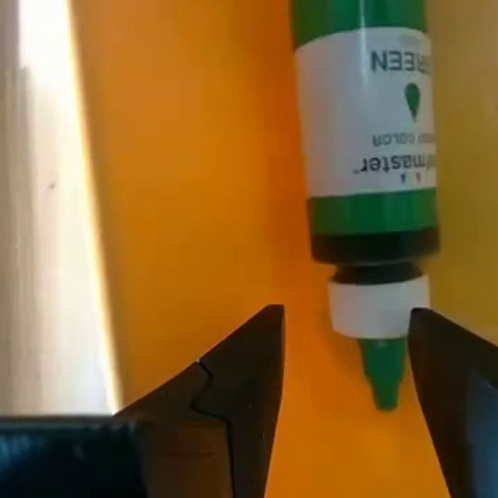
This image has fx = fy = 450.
I need the distance from the fingertips to the green bottle at (x=368, y=165). [m] -> 0.040 m
